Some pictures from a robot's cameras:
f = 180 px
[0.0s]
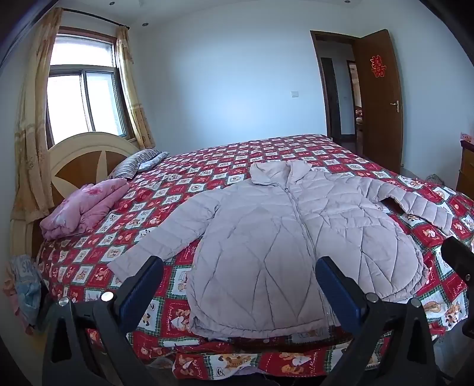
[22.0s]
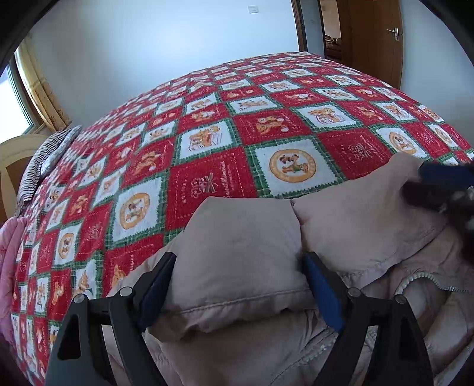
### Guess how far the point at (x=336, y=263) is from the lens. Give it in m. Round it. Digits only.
0.1

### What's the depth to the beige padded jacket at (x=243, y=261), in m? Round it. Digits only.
0.1

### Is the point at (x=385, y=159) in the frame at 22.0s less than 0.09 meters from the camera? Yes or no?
no

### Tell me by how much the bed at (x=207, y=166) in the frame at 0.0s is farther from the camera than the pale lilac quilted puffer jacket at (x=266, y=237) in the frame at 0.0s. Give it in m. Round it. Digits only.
0.7

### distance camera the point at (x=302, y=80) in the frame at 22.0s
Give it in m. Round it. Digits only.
0.4

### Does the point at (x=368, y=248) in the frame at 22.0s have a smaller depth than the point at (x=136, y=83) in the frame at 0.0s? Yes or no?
yes

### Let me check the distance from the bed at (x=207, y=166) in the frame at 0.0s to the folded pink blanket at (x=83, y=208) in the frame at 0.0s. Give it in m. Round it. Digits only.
0.8

